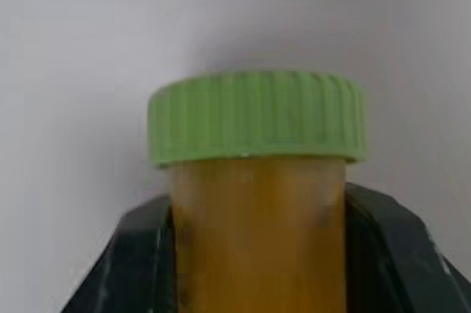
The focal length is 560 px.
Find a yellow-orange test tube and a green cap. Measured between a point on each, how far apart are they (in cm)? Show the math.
Yellow-orange test tube: pixel (260, 288), depth ≈ 7.7 cm
Green cap: pixel (257, 116), depth ≈ 7.6 cm
Offset in the image plane ≈ 2.4 cm
Depth offset = 7.7 − 7.6 = 0.1 cm
Distance = √(offset in the image plane² + depth offset²) = √(2.4² + 0.1²) = 2.4 cm
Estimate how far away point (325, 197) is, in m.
0.080
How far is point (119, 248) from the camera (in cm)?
7.5
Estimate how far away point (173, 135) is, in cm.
8.2
